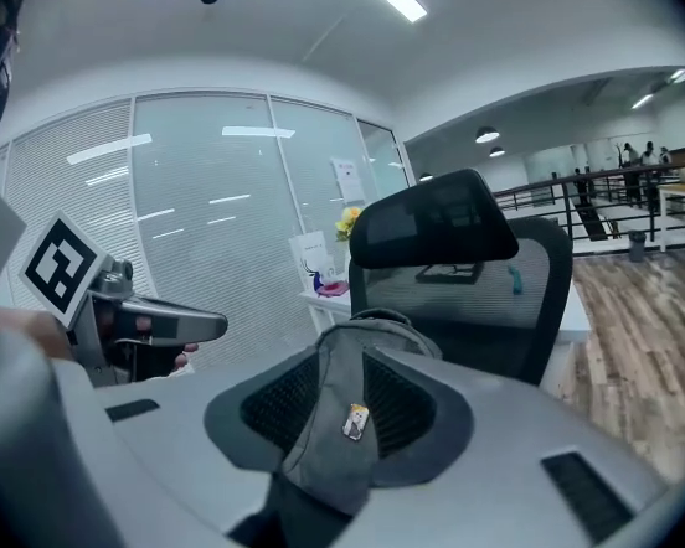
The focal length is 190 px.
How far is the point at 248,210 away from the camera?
1184 millimetres

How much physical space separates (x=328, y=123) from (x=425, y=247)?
205.2cm

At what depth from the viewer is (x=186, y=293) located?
3.076 ft

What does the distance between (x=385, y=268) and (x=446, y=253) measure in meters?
0.17

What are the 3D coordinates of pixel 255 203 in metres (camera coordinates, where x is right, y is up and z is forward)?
(-0.630, 0.498, 1.212)

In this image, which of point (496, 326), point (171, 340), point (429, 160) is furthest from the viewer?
point (429, 160)

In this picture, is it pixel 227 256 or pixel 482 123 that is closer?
pixel 227 256

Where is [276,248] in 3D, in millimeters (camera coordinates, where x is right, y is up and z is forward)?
(-488, 184, 1320)

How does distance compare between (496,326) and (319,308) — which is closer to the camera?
(496,326)

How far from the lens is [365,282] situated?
0.55 meters

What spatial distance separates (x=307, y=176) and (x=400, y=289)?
144.2 cm

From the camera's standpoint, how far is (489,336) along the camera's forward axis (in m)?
0.29

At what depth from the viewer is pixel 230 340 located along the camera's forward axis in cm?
110.7

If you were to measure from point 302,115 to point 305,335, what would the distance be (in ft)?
6.71

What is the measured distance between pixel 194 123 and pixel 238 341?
1.59 meters

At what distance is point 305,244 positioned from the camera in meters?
0.86

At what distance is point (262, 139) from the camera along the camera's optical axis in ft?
4.00

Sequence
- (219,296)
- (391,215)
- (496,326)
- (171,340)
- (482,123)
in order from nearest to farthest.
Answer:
1. (171,340)
2. (496,326)
3. (391,215)
4. (219,296)
5. (482,123)

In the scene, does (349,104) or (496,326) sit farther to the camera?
(349,104)

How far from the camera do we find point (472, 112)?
67.49 inches

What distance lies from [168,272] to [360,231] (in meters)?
1.16

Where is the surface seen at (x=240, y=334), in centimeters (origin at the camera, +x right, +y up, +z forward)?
(-68.7, -41.5, 114.9)

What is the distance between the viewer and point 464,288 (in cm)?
33.6
